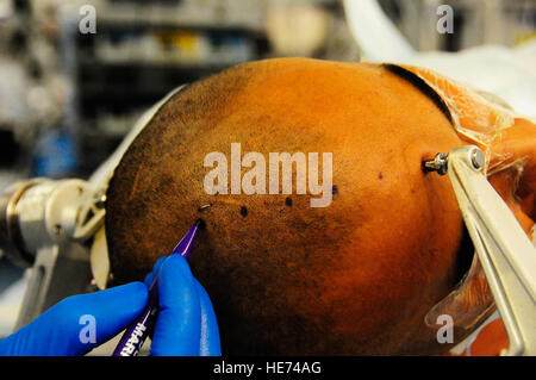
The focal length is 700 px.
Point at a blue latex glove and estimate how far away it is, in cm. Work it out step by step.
Position in the image: (182, 312)
Endpoints: (168, 256), (193, 355)
Size in the image = √((193 − 168)² + (355 − 256)²) = 102 px
Real size ≈ 4.8 cm
Depth = focal length × real size / size in the image = 700 × 4.8 / 102 = 32.9 cm
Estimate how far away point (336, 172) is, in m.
0.35
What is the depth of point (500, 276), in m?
0.33
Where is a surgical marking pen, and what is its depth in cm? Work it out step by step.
Position in the image: (151, 305)
Endpoints: (123, 355), (199, 219)
Size in the image = √((199 − 123)² + (355 − 219)²) = 156 px
Real size ≈ 7.4 cm
Depth = focal length × real size / size in the image = 700 × 7.4 / 156 = 33.2 cm
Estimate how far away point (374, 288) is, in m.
0.35
